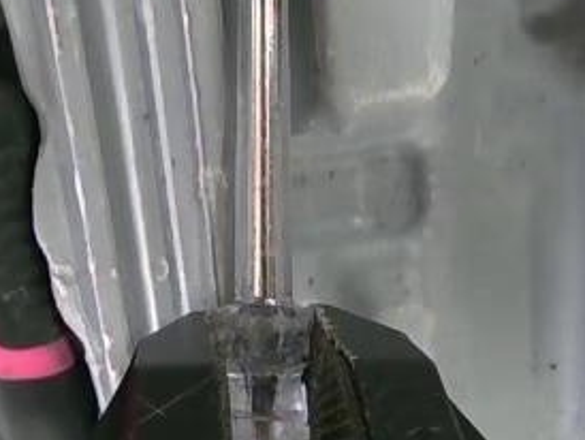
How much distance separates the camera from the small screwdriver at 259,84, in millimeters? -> 102 mm
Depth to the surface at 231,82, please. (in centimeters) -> 10.3 cm
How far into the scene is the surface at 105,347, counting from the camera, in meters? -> 0.107 m
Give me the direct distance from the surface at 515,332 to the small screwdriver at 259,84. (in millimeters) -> 57 mm
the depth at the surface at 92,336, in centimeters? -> 10.7 cm
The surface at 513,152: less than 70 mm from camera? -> No
